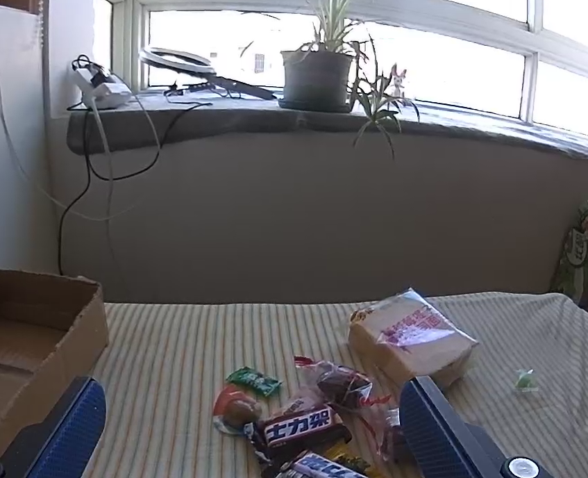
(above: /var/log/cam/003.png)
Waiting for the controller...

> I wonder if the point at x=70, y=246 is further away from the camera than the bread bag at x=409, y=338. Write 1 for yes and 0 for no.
1
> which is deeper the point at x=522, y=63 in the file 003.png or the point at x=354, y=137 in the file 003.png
Comparing the point at x=522, y=63 in the file 003.png with the point at x=354, y=137 in the file 003.png, the object at greater depth is the point at x=522, y=63 in the file 003.png.
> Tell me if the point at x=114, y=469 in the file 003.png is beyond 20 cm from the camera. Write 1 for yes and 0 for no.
1
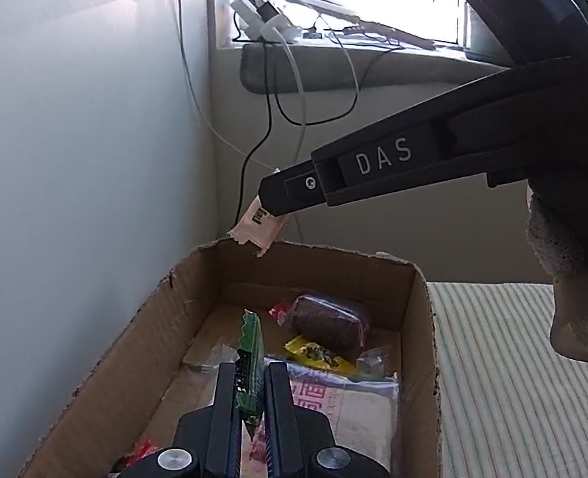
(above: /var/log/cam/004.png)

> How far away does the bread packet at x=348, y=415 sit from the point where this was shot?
The camera is separated from the bread packet at x=348, y=415 by 21.0 cm.
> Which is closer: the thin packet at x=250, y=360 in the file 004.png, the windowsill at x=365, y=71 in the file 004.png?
Measured from the camera, the closer of the thin packet at x=250, y=360 in the file 004.png and the windowsill at x=365, y=71 in the file 004.png is the thin packet.
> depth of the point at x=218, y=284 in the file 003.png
Seen from the camera, the point at x=218, y=284 in the file 003.png lies at a depth of 81.3 cm.
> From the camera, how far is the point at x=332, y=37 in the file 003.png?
Looking through the camera, the point at x=332, y=37 in the file 003.png is about 76.1 cm away.
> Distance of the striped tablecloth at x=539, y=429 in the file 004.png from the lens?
The scene depth at the striped tablecloth at x=539, y=429 in the file 004.png is 23.8 cm.
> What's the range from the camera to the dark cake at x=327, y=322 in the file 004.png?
The camera sees the dark cake at x=327, y=322 in the file 004.png at a depth of 28.5 cm.
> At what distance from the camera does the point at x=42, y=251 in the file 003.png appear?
The point at x=42, y=251 in the file 003.png is at a depth of 68.6 cm.
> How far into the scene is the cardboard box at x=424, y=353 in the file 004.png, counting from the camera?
The cardboard box at x=424, y=353 in the file 004.png has a depth from the camera of 24.2 cm.
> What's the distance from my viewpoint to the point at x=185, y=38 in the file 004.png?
By my estimate, the point at x=185, y=38 in the file 004.png is 47.8 cm from the camera.
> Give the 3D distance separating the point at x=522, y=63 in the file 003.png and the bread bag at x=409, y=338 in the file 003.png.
The distance separating the point at x=522, y=63 in the file 003.png and the bread bag at x=409, y=338 in the file 003.png is roughly 170.1 cm.
